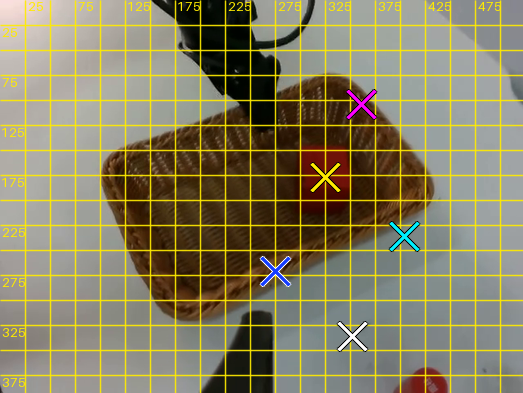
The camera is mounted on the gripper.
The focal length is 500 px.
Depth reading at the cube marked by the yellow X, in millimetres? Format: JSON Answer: {"value_mm": 488}
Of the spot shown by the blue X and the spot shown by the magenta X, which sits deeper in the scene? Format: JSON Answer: {"value": "spot shown by the magenta X"}
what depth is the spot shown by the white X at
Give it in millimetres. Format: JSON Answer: {"value_mm": 475}
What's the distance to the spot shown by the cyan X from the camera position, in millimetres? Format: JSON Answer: {"value_mm": 536}
